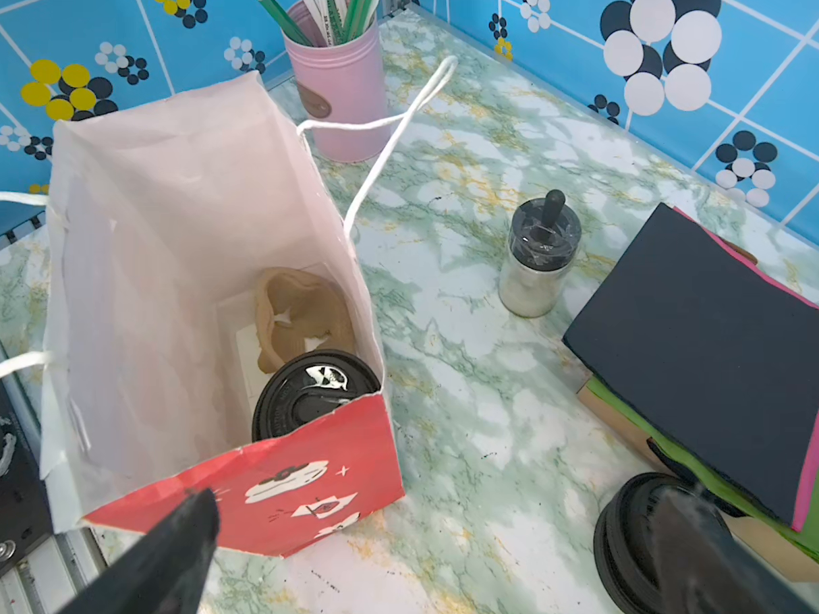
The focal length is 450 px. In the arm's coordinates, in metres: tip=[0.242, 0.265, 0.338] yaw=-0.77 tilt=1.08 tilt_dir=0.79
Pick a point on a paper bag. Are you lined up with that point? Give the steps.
Paper bag: at (169, 202)
Going straight down, the gripper lands at: (423, 574)
Gap right in the picture ≈ -0.181 m
Gap up in the picture ≈ 0.201 m
Picture right, in the arm's axes = (cos(yaw), sin(yaw)) = (cos(-0.77), sin(-0.77)) = (0.718, -0.696)
Picture up, in the arm's axes = (-sin(yaw), cos(yaw)) = (0.696, 0.718)
Move = gap right × picture right + gap up × picture up = -0.181 × (0.718, -0.696) + 0.201 × (0.696, 0.718) = (0.010, 0.270) m
Goal = tip + move = (0.242, 0.265) + (0.010, 0.270) = (0.252, 0.535) m
Distance to move = √(0.010² + 0.270²) = 0.270 m
Lined up (within 0.02 m)? 0.270 ≥ 0.02, so no
